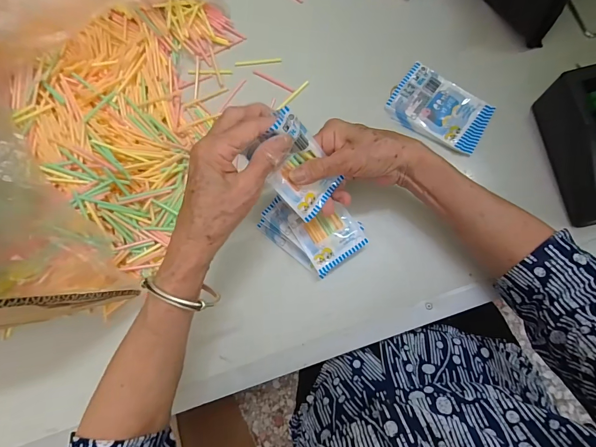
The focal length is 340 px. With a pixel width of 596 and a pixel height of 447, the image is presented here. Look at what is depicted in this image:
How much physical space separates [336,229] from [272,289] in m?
0.104

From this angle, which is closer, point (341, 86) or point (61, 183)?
point (61, 183)

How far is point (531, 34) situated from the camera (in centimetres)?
36.0

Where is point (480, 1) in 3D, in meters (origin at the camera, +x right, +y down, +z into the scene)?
(0.227, -0.276, 0.396)

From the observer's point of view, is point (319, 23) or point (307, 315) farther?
point (319, 23)

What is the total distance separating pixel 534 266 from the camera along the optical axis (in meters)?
0.273

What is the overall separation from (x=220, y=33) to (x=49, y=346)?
0.474 metres

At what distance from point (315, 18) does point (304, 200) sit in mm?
315

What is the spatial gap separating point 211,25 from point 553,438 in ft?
1.864

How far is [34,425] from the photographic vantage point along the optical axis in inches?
18.54

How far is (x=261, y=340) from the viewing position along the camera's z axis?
39.9 centimetres

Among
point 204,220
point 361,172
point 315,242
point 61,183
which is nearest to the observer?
point 204,220

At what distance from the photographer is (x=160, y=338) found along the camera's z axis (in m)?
0.284

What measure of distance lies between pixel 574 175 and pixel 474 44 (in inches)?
8.04

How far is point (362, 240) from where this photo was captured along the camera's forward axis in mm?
368

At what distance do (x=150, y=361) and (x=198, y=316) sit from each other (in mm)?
124

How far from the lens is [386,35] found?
0.459 metres

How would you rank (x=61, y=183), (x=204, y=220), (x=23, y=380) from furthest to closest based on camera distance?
(x=23, y=380), (x=61, y=183), (x=204, y=220)

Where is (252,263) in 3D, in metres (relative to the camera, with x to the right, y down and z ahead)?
(-0.052, 0.048, 0.413)

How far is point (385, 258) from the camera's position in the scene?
39.2cm

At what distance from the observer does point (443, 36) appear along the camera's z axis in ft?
1.386

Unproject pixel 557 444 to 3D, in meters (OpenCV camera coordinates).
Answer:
(0.174, 0.149, 0.207)

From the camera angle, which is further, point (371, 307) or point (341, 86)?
point (341, 86)
